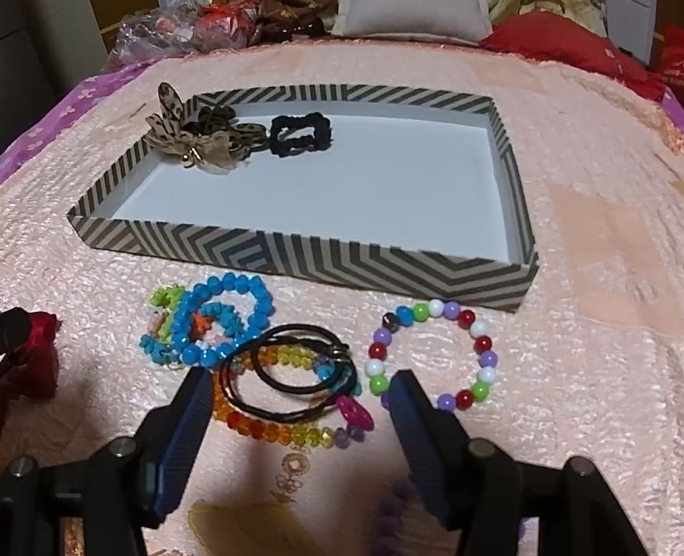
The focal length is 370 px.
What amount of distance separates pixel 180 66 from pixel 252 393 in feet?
2.397

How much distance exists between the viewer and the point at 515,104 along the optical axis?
0.377 meters

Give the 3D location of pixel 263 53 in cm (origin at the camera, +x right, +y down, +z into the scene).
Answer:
(-13.7, -42.9, 58.5)

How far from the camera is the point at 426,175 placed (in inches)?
10.81

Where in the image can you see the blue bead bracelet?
(220, 322)

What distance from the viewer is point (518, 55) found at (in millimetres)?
500

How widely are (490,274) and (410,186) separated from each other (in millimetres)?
119

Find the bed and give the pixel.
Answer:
(642,351)

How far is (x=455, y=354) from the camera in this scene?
7.00 inches

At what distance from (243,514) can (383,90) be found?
35.6 cm

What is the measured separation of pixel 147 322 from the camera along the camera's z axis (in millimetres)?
199

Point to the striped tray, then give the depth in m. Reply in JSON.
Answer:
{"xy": [315, 262], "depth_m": 0.196}

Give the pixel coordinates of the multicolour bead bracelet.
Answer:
[434, 354]

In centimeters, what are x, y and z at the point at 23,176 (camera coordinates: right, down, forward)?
(-48.2, -16.2, 38.1)

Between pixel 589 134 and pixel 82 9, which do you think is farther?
pixel 82 9

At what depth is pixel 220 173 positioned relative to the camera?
299mm

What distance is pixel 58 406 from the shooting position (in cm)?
16.0

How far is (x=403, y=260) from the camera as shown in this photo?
17.7 centimetres

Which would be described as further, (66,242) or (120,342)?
(66,242)

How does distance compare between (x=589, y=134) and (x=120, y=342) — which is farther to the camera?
(x=589, y=134)

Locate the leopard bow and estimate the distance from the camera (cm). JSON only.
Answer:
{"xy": [196, 137], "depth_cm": 31.2}

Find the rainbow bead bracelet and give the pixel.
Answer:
[277,430]

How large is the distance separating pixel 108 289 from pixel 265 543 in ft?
0.652
